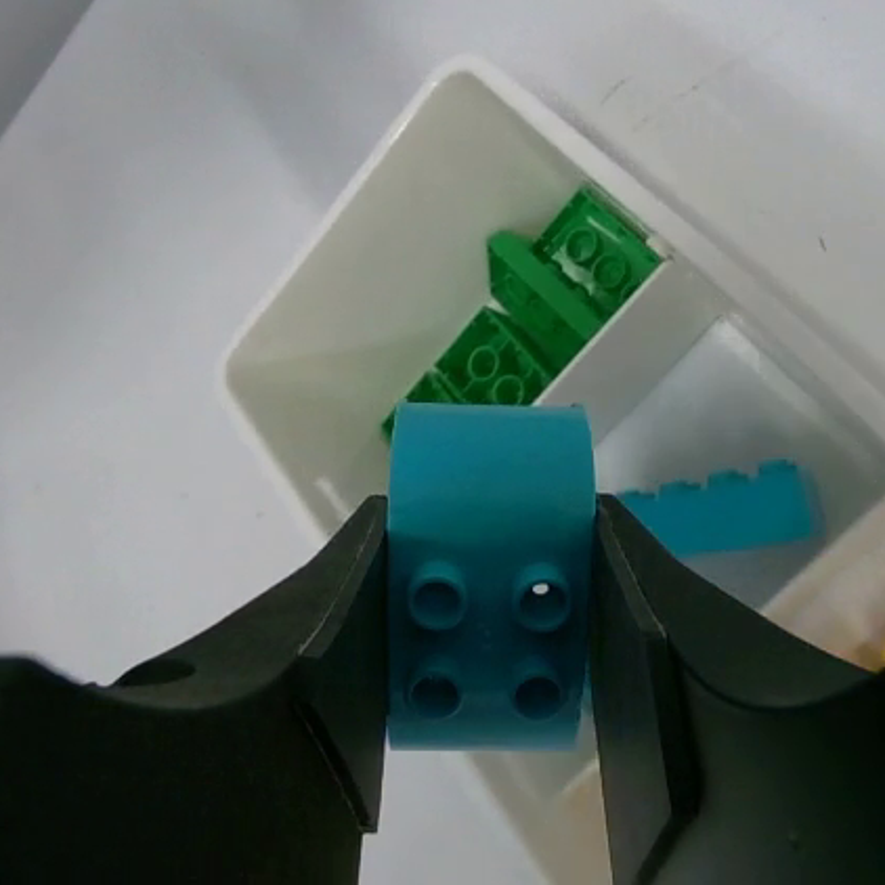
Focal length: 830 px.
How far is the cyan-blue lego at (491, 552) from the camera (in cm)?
13.2
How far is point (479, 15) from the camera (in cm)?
36.9
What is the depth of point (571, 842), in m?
0.22
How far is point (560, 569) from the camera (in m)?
0.13
